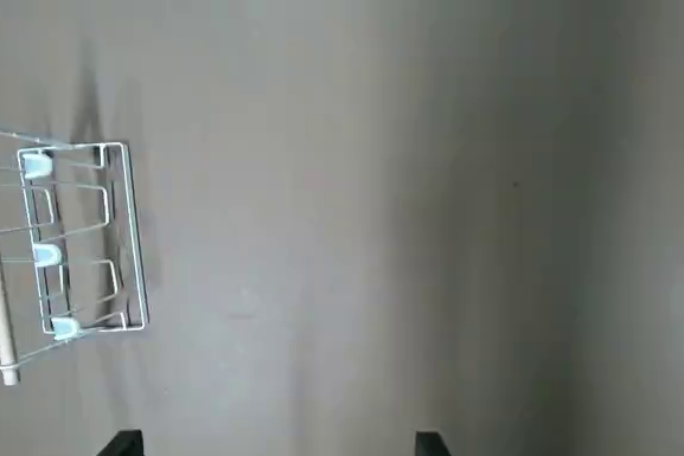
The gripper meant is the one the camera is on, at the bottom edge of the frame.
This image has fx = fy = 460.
(1) Before grasping the bare cup rack at pixel [39, 159], what lateral and vertical alignment move is needed? A rough figure will do. Reply in plain English.
Solution: Adjust 24 cm left and 14 cm up.
(2) Given the gripper's current pointing direction, how far ahead of the fingertips is the bare cup rack at pixel [39, 159]? A rough figure will do. Reply in plain English.
Solution: Approx. 28 cm.
